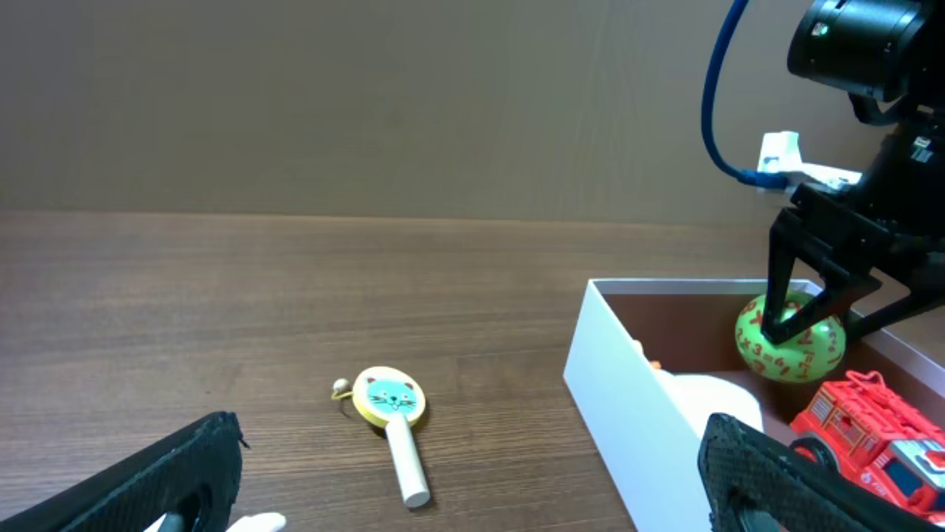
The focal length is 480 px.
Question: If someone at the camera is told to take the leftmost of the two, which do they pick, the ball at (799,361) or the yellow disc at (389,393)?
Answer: the yellow disc

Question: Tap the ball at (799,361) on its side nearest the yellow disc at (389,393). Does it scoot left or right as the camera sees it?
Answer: right

